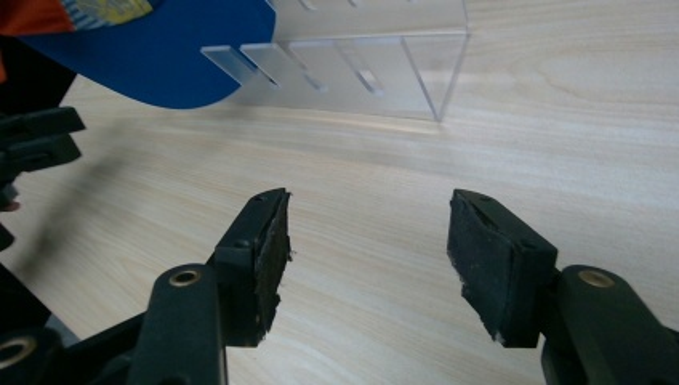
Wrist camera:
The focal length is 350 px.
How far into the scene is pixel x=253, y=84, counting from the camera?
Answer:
Approximately 0.244 m.
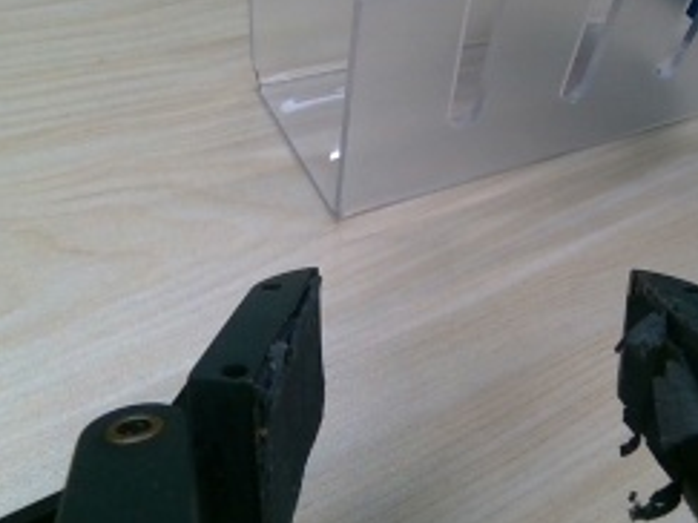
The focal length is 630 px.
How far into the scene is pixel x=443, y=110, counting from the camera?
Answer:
Approximately 0.165 m.
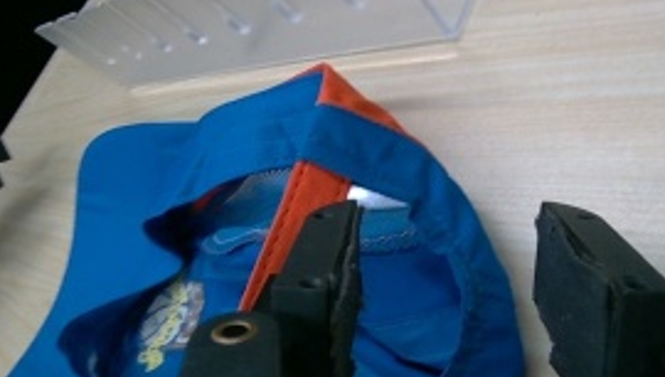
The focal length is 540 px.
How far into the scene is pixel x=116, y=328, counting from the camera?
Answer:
Approximately 0.238 m.
